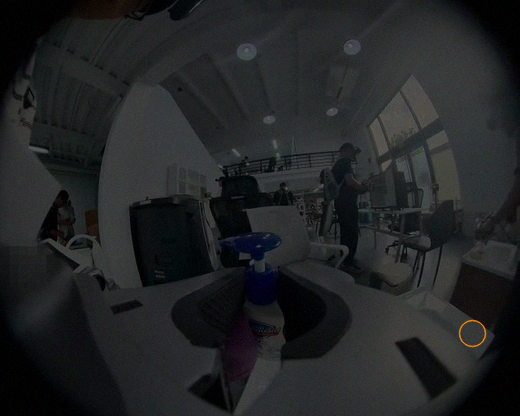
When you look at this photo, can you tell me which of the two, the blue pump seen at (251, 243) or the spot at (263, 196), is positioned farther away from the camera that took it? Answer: spot at (263, 196)
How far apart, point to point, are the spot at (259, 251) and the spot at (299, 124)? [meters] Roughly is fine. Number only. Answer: 6.6
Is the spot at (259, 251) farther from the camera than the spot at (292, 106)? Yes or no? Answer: No.
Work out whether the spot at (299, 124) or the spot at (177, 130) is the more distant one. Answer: spot at (299, 124)
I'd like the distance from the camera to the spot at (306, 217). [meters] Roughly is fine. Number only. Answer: 5.4
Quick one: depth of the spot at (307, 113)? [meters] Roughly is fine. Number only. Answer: 4.6
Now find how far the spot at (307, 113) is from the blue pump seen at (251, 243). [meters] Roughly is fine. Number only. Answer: 6.6
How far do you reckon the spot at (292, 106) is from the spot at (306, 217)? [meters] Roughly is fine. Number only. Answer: 5.1
